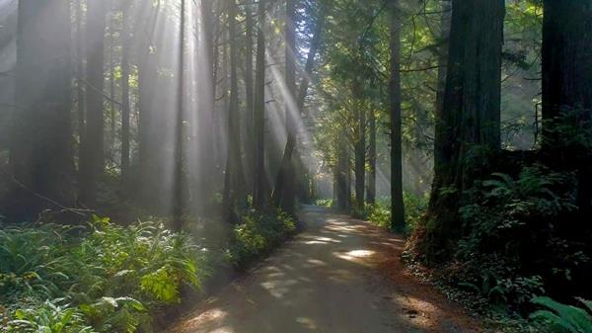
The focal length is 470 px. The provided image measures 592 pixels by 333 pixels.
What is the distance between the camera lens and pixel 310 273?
955 centimetres

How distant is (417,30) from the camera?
17.5 m

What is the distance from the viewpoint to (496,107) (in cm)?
891

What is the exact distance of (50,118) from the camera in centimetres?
881

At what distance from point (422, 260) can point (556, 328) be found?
169 inches

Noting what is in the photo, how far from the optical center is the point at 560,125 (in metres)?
7.06

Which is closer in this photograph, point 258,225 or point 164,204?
point 258,225

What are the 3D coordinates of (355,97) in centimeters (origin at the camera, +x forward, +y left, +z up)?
(2617, -335, 387)

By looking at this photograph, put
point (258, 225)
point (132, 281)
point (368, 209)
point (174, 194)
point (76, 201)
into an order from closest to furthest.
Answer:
point (132, 281) < point (76, 201) < point (174, 194) < point (258, 225) < point (368, 209)

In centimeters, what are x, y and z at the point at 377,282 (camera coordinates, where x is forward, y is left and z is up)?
(836, -146, -207)

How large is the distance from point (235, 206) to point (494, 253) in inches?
367

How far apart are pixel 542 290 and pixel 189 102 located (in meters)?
18.1

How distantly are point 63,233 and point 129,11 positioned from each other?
529 inches

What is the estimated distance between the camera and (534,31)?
14.2 metres

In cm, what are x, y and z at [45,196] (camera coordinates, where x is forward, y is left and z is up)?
(862, 462, -55)

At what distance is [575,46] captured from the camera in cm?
794

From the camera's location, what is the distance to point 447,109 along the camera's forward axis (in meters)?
10.5

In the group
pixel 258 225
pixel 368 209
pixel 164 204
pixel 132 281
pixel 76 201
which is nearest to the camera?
pixel 132 281

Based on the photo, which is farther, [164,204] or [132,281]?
[164,204]

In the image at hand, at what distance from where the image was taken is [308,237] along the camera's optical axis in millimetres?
17172

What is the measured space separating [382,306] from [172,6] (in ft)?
55.7

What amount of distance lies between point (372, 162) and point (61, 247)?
26371 mm

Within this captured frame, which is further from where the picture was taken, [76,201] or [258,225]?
[258,225]
